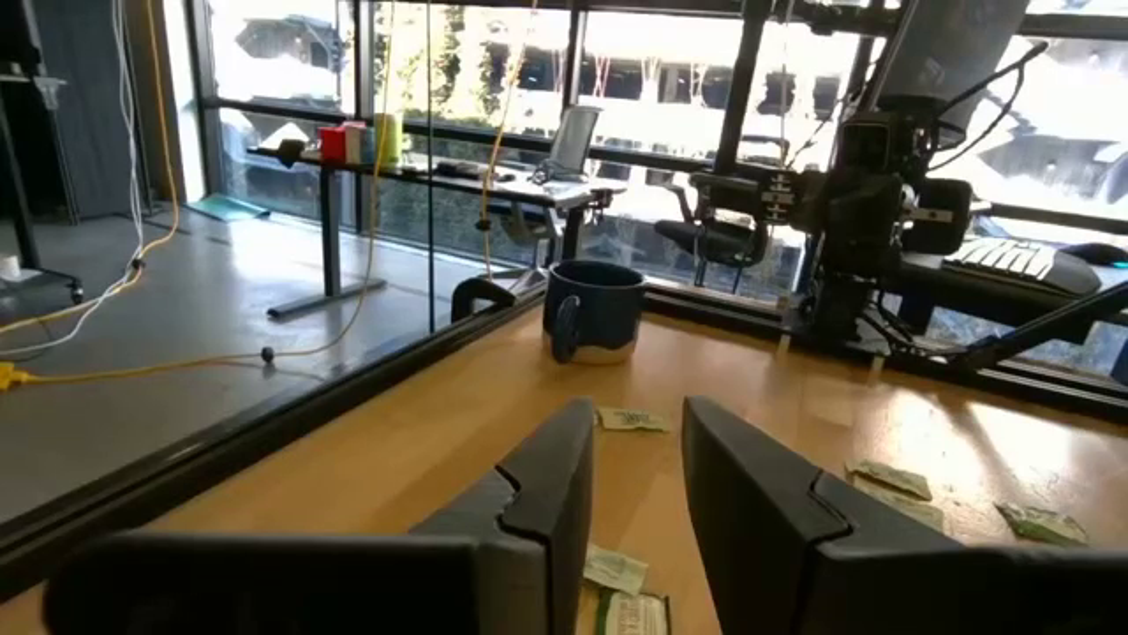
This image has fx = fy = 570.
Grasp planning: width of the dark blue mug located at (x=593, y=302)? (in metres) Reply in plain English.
The physical width of the dark blue mug located at (x=593, y=302) comes out to 0.099 metres.
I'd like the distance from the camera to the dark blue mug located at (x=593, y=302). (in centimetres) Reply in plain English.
Measured from the camera, the dark blue mug located at (x=593, y=302) is 56.7 centimetres away.
